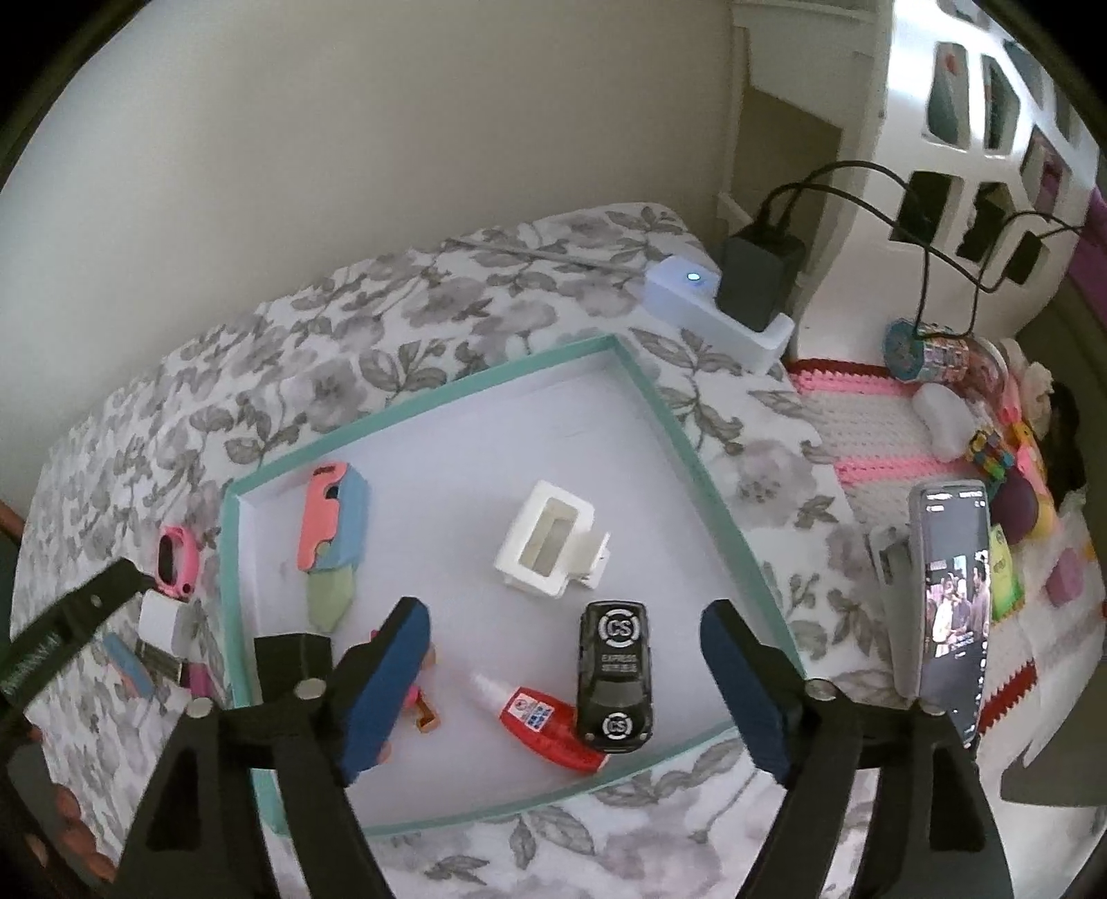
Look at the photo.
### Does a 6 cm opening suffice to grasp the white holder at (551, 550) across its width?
Yes.

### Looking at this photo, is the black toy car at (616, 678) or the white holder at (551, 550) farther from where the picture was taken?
The white holder.

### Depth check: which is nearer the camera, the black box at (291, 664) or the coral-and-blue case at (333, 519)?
The black box.

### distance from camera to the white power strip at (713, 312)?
Approx. 27 cm.

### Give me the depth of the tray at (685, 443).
Approx. 22 cm.

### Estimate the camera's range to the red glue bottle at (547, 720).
Approx. 17 cm.

